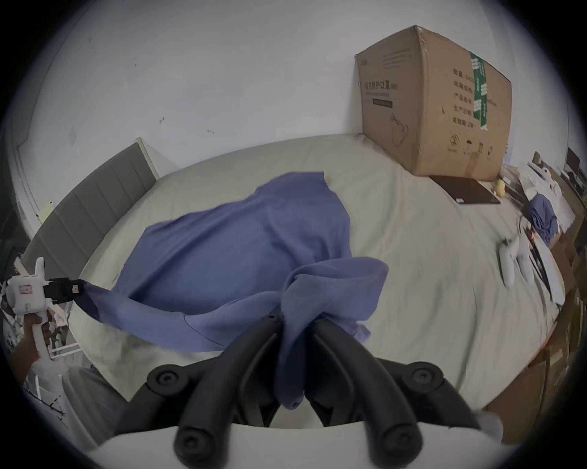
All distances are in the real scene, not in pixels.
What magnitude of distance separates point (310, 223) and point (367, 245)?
118mm

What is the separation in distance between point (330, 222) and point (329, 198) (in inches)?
3.40

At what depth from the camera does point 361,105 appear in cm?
76.4

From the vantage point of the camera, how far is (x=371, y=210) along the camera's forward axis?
14.00 inches

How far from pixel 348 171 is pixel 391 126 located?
1.027 ft

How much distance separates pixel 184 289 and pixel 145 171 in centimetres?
122.0

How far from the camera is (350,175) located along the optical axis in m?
0.487

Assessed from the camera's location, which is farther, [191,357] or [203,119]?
[203,119]

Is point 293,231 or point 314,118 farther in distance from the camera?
point 314,118

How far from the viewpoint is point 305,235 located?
1.063ft

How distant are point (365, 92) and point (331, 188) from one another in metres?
0.708

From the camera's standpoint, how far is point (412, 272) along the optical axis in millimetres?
235

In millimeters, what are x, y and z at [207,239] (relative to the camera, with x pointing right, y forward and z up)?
(-199, 373, -11)

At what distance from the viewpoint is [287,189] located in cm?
45.5

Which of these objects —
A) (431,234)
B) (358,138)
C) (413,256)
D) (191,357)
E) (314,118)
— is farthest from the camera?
(314,118)

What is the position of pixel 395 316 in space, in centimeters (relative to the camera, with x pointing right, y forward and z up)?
(14.1, 19.6, -11.2)

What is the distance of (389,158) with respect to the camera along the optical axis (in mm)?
563

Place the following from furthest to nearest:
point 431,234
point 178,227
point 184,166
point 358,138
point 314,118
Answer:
1. point 184,166
2. point 314,118
3. point 358,138
4. point 178,227
5. point 431,234

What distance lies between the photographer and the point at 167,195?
2.216 feet

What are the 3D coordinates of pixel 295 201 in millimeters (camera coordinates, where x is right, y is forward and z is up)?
(5, 406, 78)

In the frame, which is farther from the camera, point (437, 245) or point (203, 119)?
point (203, 119)

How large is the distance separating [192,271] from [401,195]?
0.519m

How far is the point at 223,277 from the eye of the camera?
11.46 inches
